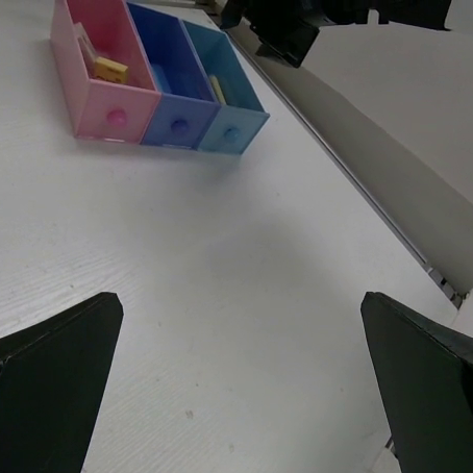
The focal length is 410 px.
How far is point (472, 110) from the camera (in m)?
0.61
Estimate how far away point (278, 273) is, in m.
0.48
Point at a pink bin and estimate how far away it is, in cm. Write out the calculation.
Pixel: (110, 111)
Opposite edges: (61, 80), (146, 59)
Size in pixels = sqrt((146 - 61)^2 + (80 - 59)^2) = 88 px
True size ≈ 9.7 cm
Distance from the camera = focal length * true size / size in pixels = 410 * 9.7 / 88 = 45.2 cm
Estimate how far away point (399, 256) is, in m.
0.65
